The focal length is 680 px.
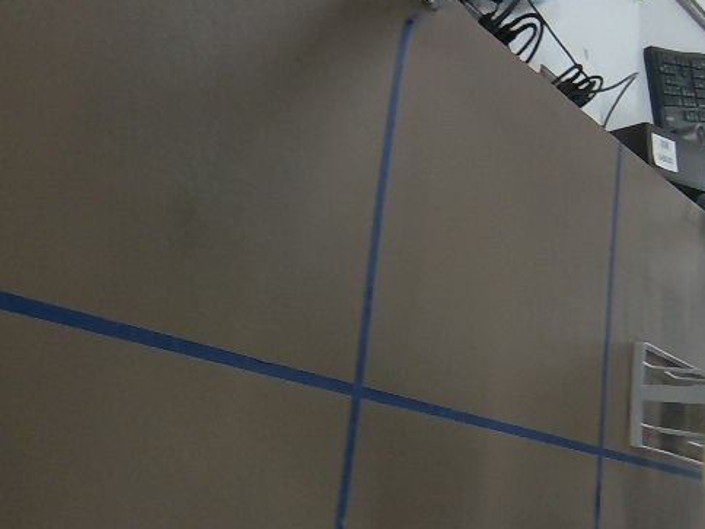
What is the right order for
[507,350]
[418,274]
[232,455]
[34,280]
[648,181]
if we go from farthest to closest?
1. [648,181]
2. [507,350]
3. [418,274]
4. [232,455]
5. [34,280]

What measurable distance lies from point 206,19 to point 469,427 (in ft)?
1.388

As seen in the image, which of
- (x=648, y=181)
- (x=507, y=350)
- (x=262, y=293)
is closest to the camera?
(x=262, y=293)

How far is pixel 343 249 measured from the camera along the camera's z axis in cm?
55.9

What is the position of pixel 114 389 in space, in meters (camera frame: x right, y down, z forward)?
(-0.149, 0.078, 0.416)

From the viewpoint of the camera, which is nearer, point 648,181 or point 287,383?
point 287,383

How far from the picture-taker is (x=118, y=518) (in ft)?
1.340

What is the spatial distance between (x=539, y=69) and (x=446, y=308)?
18.80 inches

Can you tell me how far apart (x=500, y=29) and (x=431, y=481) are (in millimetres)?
554

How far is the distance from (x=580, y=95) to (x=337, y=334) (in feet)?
1.906

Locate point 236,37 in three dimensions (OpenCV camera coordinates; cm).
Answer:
(-8.6, -16.8, 50.9)

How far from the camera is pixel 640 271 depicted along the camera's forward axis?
90.9 centimetres

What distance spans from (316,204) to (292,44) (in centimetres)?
12.7

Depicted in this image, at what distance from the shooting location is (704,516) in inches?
38.03

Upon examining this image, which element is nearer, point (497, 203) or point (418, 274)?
point (418, 274)

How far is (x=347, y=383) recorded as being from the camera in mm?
547

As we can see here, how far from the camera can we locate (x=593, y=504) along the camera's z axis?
77.2 cm

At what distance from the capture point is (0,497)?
365 mm

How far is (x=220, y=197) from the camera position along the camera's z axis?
485mm

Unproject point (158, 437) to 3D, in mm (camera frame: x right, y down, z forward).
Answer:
(-127, 113, 432)

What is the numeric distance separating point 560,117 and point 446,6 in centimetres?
21.3

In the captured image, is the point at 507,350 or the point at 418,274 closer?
the point at 418,274

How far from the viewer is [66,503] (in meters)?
0.388
